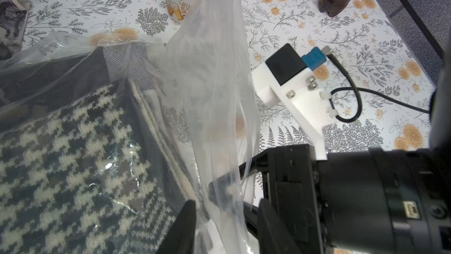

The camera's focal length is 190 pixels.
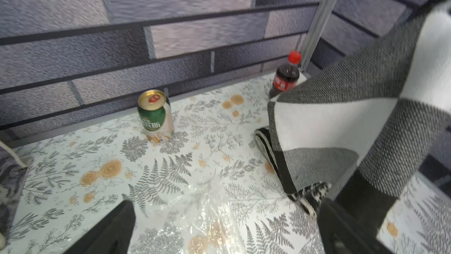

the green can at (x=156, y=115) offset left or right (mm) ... 135 left
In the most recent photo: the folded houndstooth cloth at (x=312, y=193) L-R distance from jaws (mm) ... 180 right
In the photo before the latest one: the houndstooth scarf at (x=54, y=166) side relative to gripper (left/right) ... left
